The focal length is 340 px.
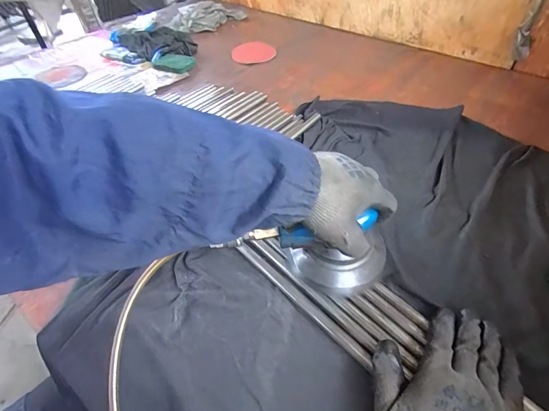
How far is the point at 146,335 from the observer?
363 mm

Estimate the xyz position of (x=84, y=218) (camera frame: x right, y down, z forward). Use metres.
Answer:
(-0.141, 0.010, 0.249)

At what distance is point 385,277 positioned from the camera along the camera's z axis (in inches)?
15.57

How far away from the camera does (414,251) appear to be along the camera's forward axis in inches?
16.35

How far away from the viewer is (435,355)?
0.983ft

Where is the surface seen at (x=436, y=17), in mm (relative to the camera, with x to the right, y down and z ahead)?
(378, -440, 788)

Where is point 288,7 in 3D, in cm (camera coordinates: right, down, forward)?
(4.1, -59.3, 101.2)

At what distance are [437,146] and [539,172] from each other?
0.147m

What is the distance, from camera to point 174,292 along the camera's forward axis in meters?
0.404

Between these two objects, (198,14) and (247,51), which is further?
(198,14)

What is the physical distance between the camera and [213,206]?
0.877 feet

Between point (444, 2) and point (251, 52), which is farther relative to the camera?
point (251, 52)

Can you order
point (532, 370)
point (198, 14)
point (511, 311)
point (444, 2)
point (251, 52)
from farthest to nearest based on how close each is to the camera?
1. point (198, 14)
2. point (251, 52)
3. point (444, 2)
4. point (511, 311)
5. point (532, 370)

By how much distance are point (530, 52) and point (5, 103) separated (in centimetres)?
88.8

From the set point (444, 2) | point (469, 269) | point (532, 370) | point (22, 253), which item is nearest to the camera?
point (22, 253)

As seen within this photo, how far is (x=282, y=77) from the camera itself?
0.796 meters

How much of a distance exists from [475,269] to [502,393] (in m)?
0.149

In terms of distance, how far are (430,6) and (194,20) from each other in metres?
0.649

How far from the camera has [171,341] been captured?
36.4 cm

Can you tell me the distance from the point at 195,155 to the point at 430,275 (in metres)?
0.305

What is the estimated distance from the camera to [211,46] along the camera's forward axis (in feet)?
3.088

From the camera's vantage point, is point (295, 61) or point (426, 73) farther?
point (295, 61)

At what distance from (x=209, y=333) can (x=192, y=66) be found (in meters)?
0.707
